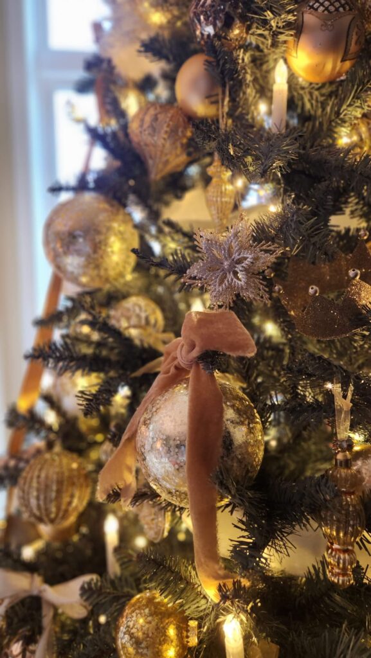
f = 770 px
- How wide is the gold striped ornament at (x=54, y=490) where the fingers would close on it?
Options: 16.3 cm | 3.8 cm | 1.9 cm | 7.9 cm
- 7.9 cm
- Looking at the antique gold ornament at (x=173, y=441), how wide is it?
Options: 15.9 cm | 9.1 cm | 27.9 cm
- 9.1 cm
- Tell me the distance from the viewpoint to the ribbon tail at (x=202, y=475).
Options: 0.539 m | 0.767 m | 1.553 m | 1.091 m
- 0.539 m
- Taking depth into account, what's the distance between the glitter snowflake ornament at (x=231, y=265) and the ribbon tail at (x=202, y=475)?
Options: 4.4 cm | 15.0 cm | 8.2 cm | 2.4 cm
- 15.0 cm
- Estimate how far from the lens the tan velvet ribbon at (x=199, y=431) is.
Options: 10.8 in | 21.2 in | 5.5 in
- 21.2 in
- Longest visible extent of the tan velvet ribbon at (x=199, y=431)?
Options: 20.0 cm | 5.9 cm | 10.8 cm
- 20.0 cm
